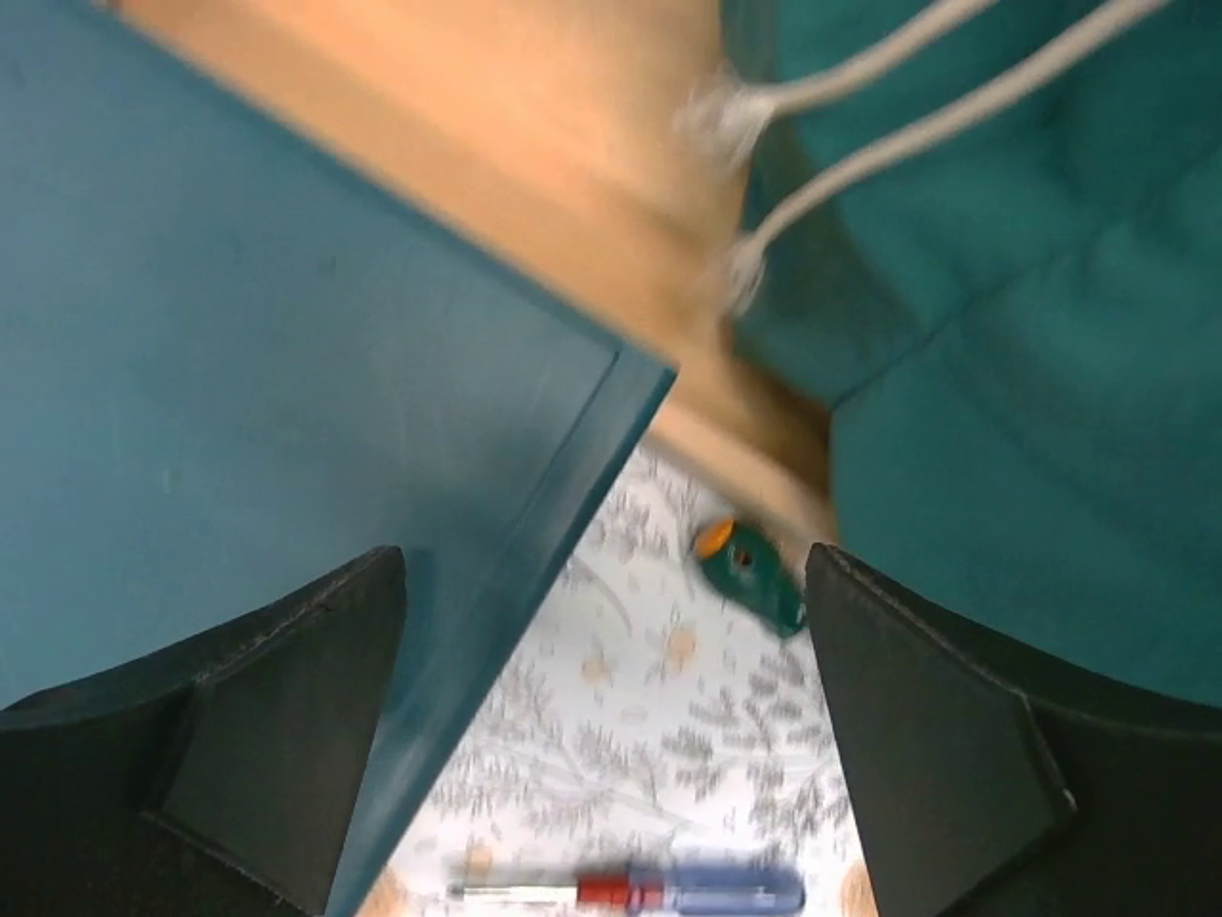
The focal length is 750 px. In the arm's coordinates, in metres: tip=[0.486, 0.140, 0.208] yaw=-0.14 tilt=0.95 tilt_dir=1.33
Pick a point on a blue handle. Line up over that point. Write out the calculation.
Blue handle: at (711, 889)
Spot straight below the gripper: (588, 555)
Error right in the image: about 0.073 m
Error up in the image: about -0.159 m
Image right, in the arm's axes = (cos(yaw), sin(yaw)) = (cos(-0.14), sin(-0.14)) = (0.990, -0.140)
Image up, in the arm's axes = (-sin(yaw), cos(yaw)) = (0.140, 0.990)
Move = error right * image right + error up * image up = 0.073 * (0.990, -0.140) + (-0.159) * (0.140, 0.990) = (0.050, -0.168) m
New position = tip + move = (0.486, 0.140) + (0.050, -0.168) = (0.536, -0.028) m
Length of the move = sqrt(0.050^2 + (-0.168)^2) = 0.175 m
Lined up before moving (within 0.02 m)? 0.175 >= 0.02, so no
